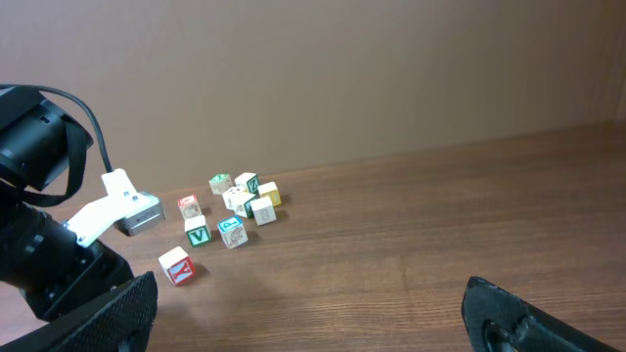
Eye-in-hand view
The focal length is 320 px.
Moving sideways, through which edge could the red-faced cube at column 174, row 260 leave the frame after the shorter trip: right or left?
left
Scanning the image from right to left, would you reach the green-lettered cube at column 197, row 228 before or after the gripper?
after
